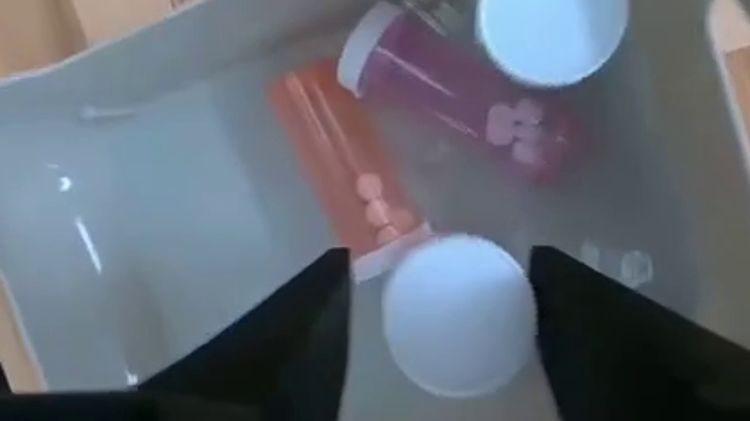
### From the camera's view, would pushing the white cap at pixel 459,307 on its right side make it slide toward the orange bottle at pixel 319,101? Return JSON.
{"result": "yes"}

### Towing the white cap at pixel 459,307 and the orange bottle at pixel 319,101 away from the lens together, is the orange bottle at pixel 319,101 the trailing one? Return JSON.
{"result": "no"}

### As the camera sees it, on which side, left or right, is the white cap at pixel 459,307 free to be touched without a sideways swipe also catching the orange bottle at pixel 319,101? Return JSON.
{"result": "right"}

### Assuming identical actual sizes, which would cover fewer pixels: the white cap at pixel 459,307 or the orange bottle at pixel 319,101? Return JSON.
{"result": "the orange bottle"}

